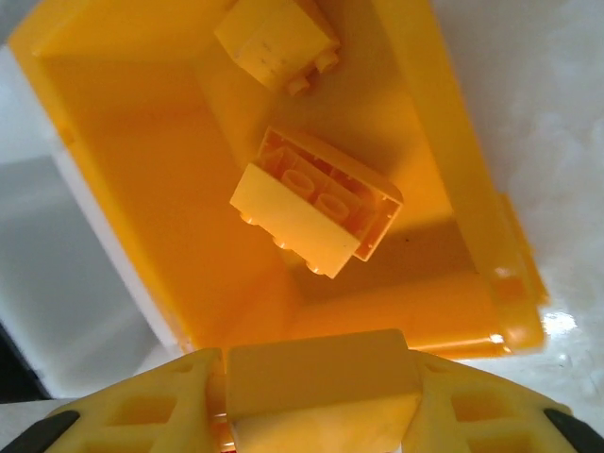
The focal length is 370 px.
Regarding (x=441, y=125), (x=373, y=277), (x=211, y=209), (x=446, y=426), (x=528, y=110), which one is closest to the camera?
(x=446, y=426)

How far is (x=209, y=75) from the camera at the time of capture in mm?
179

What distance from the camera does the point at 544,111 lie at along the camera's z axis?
5.42 inches

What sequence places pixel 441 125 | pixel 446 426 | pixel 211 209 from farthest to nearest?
1. pixel 211 209
2. pixel 441 125
3. pixel 446 426

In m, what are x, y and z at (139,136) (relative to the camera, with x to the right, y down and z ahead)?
(-0.063, -0.037, 0.144)

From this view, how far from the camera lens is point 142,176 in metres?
0.14

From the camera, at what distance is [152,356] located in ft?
0.81

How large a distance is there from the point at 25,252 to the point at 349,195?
0.19 m

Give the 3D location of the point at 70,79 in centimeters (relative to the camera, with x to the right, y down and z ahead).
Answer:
(-7.9, -5.1, 12.5)

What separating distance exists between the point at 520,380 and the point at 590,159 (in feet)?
0.36

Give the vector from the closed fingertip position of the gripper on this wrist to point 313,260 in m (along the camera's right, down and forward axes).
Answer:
(0.004, -0.024, 0.039)

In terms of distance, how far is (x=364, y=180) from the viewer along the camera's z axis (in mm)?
147

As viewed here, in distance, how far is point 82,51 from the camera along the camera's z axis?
126 millimetres

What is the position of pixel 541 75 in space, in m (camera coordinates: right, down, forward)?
(0.087, -0.057, 0.134)

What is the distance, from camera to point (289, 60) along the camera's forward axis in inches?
5.64

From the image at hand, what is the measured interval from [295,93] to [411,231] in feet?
0.26

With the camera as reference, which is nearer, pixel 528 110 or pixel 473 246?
pixel 473 246

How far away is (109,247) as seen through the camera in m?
0.14

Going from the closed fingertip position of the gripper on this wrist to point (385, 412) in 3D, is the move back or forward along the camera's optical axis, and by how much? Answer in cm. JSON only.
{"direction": "back", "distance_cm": 2.2}

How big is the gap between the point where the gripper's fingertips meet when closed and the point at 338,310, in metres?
0.10

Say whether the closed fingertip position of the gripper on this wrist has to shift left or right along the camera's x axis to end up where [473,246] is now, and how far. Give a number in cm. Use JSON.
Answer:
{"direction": "right", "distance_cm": 4.1}

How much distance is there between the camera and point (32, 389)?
291mm

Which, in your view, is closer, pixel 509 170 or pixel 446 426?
pixel 446 426

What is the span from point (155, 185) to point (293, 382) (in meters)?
0.10

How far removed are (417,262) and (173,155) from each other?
0.395 ft

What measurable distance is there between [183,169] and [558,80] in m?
0.15

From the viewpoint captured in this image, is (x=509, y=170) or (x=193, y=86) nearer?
(x=509, y=170)
